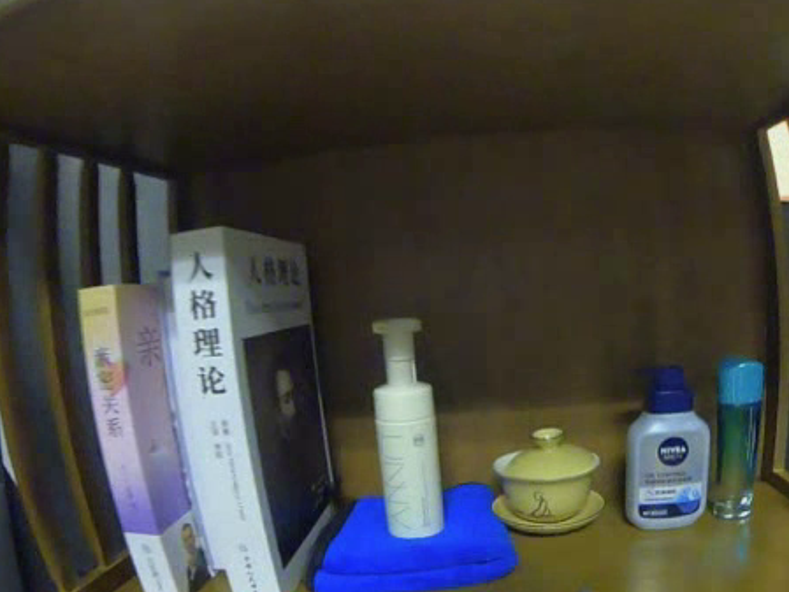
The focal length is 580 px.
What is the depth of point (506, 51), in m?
0.283
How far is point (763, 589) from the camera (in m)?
0.295
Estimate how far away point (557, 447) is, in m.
0.428
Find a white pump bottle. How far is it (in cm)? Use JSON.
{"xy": [403, 396], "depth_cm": 39.2}
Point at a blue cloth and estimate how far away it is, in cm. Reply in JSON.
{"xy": [371, 563], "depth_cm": 35.1}
